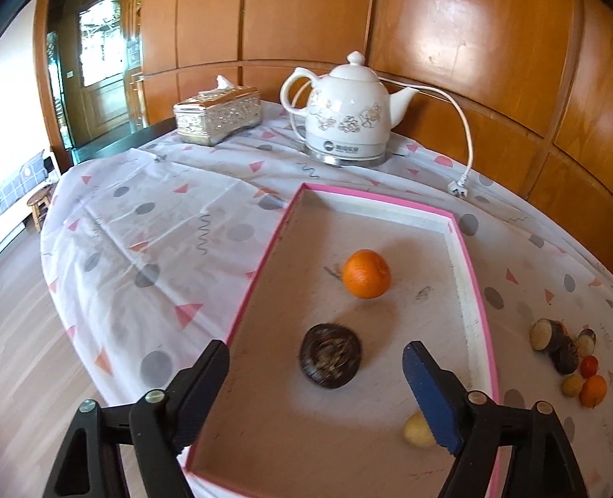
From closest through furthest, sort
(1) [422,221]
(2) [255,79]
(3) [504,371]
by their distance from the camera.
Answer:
1. (3) [504,371]
2. (1) [422,221]
3. (2) [255,79]

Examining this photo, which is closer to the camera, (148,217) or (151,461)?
(151,461)

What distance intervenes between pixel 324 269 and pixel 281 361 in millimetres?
97

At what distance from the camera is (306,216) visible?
11.70 inches

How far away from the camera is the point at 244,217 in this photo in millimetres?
301

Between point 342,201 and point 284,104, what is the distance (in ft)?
0.84

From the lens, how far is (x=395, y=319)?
20.3 cm

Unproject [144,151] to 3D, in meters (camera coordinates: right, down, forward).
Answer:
(-0.360, -0.223, 0.470)

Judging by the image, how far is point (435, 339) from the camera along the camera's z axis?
0.19 m

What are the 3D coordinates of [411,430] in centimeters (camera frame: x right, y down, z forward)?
(6.5, 11.1, 12.2)

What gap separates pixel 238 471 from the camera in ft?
0.37

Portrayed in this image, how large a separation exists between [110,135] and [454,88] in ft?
12.74

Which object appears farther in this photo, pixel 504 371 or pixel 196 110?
pixel 196 110

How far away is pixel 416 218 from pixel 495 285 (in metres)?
0.13

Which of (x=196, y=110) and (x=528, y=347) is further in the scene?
(x=196, y=110)

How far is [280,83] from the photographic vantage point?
57.4 centimetres

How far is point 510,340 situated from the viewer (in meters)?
0.19

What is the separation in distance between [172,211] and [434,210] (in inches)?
13.00

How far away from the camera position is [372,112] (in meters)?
0.36

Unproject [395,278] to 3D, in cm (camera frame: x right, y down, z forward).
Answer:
(8.5, 2.7, 23.7)

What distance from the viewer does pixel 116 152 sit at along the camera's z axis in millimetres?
505

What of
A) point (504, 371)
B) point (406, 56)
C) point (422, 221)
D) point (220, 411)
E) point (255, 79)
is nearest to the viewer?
point (220, 411)

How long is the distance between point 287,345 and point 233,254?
114mm
